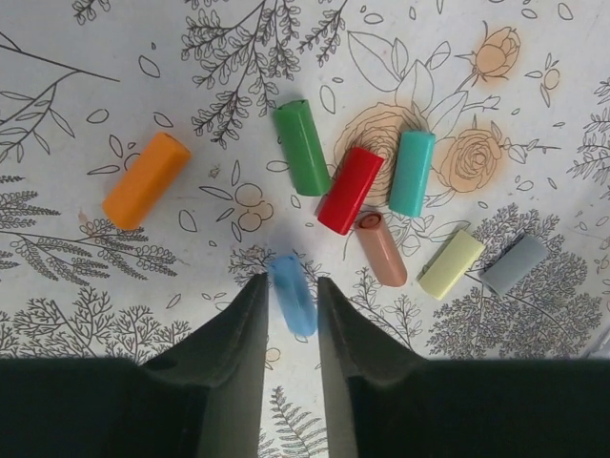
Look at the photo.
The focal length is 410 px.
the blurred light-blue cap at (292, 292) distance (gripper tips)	0.3 centimetres
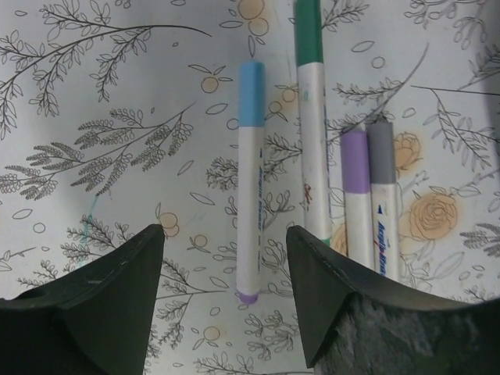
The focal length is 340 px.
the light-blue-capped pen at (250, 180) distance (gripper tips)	3.3 centimetres
